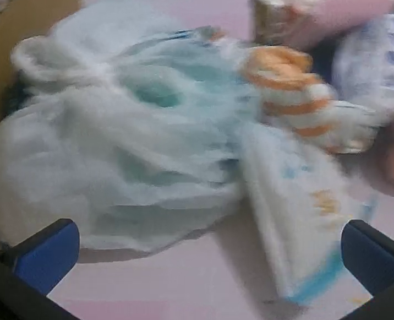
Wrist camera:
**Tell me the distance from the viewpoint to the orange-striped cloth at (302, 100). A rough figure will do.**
28 centimeters.

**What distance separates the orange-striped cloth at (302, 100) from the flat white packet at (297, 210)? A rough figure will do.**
8 centimeters.

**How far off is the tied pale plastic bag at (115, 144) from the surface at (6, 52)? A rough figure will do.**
15 centimeters.

